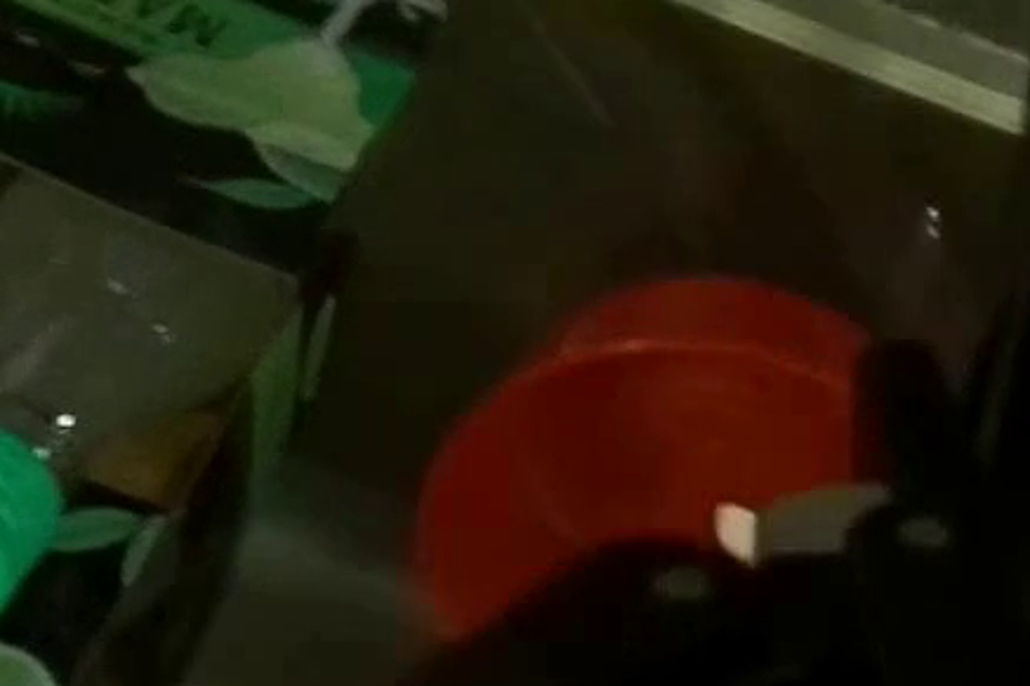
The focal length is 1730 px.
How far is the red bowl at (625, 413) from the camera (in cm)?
36.9
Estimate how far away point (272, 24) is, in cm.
32.0
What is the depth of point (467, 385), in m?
0.418
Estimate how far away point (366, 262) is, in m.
0.403
